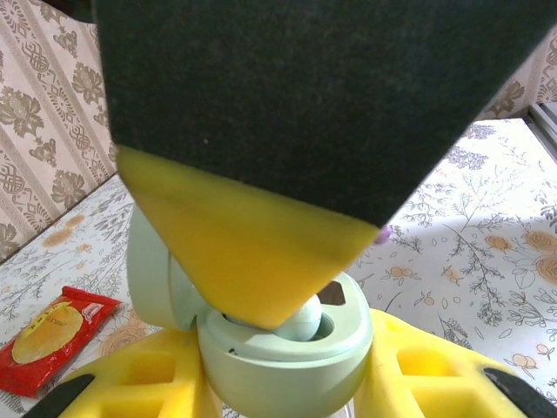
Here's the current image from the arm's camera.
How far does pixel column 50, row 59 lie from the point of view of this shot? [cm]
Maybe 54.2 centimeters.
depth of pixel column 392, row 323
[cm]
Depth: 8.3 centimeters.
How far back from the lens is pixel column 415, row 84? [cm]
I'd say 3.3 centimeters.
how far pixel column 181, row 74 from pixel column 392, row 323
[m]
My estimate is 0.074 meters.
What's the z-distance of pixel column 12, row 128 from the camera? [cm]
About 48.9 centimeters from the camera.
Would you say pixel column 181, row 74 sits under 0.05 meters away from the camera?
Yes.
